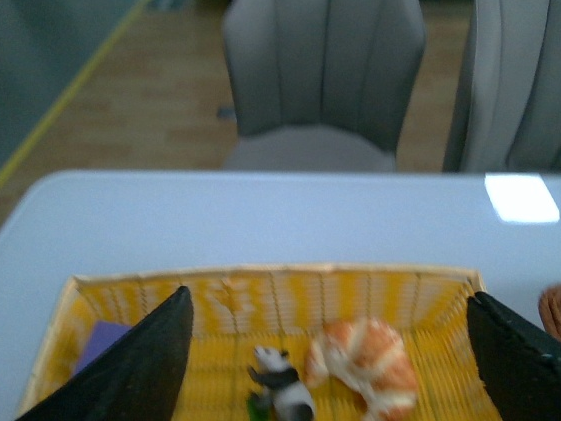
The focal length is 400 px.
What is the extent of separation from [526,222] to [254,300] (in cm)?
39.2

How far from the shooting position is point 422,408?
1.106 feet

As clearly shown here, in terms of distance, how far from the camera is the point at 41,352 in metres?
0.315

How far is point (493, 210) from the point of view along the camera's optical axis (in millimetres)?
543

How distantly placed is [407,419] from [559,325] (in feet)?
0.506

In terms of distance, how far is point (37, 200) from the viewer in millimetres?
578

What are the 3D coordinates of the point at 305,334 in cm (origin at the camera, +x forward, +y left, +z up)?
(39.1, -2.5, -12.3)

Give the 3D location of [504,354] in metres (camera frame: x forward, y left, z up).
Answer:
(0.082, -0.047, -0.030)

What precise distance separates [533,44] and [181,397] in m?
0.871

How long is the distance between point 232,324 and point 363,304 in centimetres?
12.9

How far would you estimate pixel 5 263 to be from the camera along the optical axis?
1.635 feet

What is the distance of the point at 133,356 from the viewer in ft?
0.242

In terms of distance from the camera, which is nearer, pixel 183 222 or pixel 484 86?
pixel 183 222

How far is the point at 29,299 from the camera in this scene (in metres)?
0.457

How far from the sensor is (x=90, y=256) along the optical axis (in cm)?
49.9

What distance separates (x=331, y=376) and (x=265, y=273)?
0.113 m

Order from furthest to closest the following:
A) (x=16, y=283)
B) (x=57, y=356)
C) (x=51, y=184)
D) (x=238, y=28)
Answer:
(x=238, y=28) → (x=51, y=184) → (x=16, y=283) → (x=57, y=356)

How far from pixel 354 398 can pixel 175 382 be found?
30.2 centimetres

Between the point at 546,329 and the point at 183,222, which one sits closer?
the point at 546,329

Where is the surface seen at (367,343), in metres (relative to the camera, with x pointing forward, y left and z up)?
(0.333, -0.074, -0.113)

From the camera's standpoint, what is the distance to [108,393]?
6.5cm

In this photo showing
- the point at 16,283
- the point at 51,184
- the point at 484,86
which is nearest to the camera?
the point at 16,283
